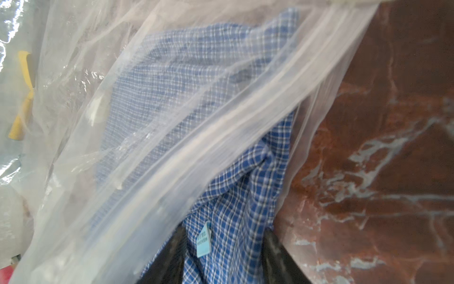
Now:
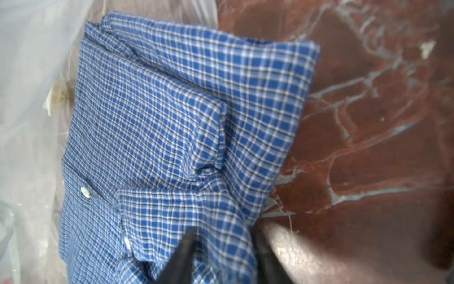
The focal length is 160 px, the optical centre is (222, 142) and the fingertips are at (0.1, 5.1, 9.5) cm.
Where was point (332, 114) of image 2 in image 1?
[427, 221]
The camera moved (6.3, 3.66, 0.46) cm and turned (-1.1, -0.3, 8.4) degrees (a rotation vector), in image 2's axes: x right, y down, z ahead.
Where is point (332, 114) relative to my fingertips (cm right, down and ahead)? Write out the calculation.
Match in image 1: (427, 221)
Lens distortion: small
With the camera's turn undone = (427, 221) rotated by (1.1, 0.3, -8.4) degrees = (437, 187)
Parallax in x = 437 - 332 = 105 px
Pixels from centre = 437 - 222 = 215 px
Depth = (focal length * move right - pixels from centre * move ahead) / parallax = (160 * 6.3 - 215 * 0.46) / 105 = (1008 - 98.9) / 105 = 909.1 / 105 = 8.7 cm
Right of the camera = (x - centre x) * depth / focal length = (332 - 222) * 8.7 / 160 = 6.0 cm
Down from the camera = (y - centre y) * depth / focal length = (114 - 142) * 8.7 / 160 = -1.5 cm
Offset = (right, down, depth) - fingertips = (6.0, -1.5, 8.7) - (0.1, 5.1, 9.5) = (5.9, -6.6, -0.8) cm
Between the fingers? no
